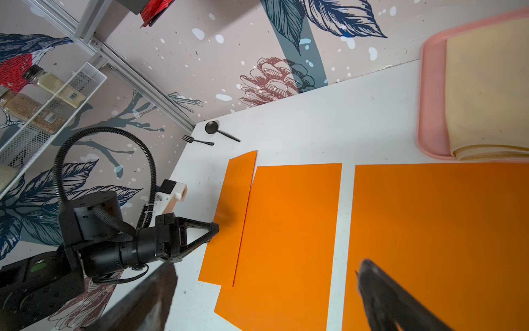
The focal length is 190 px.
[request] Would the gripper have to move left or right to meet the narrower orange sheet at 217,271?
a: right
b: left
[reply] b
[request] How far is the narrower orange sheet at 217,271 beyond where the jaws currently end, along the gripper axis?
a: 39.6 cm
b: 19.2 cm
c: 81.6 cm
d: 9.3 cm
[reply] b
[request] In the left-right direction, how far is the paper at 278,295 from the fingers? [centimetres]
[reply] right 1.9 cm
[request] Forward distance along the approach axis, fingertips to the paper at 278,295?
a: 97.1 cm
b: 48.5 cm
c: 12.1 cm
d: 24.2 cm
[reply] c
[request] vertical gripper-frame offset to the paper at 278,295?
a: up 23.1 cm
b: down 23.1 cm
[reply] b
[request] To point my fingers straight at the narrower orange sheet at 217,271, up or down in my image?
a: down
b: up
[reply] a
